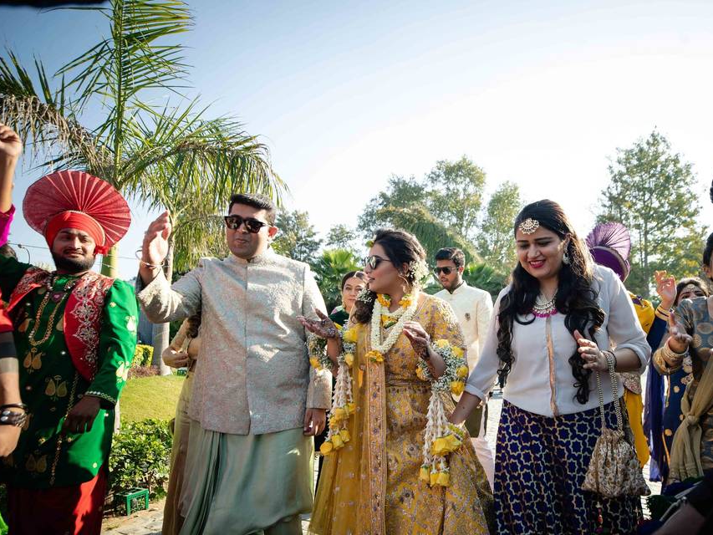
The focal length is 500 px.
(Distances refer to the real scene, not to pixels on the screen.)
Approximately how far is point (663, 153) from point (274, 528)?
28882mm

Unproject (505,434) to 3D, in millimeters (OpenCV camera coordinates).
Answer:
(854, 959, 2888)

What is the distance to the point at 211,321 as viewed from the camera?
357 centimetres

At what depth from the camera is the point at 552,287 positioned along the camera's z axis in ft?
9.69

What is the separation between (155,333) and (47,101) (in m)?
6.77

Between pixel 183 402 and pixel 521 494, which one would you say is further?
pixel 183 402

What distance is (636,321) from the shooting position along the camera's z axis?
112 inches

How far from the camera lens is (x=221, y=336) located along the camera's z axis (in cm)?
351

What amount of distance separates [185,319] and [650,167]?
28.2m

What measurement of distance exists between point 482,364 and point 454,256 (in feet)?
11.6

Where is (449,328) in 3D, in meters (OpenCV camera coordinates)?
(0.62, 0.41, 3.36)

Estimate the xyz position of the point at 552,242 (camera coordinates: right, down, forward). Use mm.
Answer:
(1114, -140, 2856)

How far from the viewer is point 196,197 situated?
6.72m

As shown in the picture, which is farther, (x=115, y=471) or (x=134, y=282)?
(x=115, y=471)

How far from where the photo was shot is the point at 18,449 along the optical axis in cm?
261

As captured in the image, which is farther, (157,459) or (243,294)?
(157,459)

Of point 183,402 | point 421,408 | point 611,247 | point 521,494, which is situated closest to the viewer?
point 521,494

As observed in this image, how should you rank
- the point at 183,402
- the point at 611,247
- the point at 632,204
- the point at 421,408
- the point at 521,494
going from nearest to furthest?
the point at 521,494 < the point at 421,408 < the point at 183,402 < the point at 611,247 < the point at 632,204

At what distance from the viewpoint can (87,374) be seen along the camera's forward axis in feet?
9.34

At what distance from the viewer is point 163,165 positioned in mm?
6076

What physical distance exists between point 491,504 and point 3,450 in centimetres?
249

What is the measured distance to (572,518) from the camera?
8.48 ft

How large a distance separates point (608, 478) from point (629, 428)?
0.39 metres
